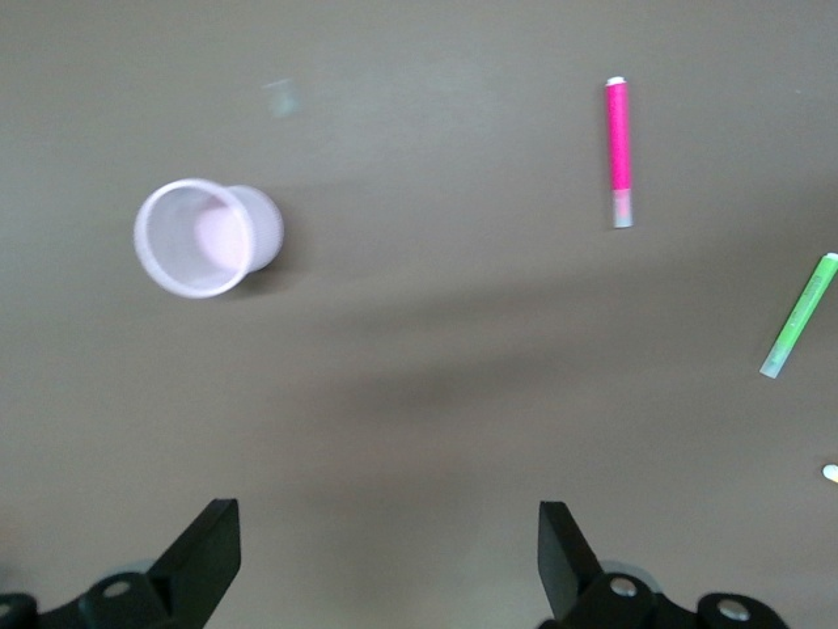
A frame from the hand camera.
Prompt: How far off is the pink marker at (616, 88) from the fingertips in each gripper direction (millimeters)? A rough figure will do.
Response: right 175 mm / up 237 mm / forward 290 mm

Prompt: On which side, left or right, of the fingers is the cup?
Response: left

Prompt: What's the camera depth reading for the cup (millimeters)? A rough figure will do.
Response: about 457 mm

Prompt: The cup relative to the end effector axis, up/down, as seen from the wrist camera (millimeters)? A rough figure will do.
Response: up 115 mm

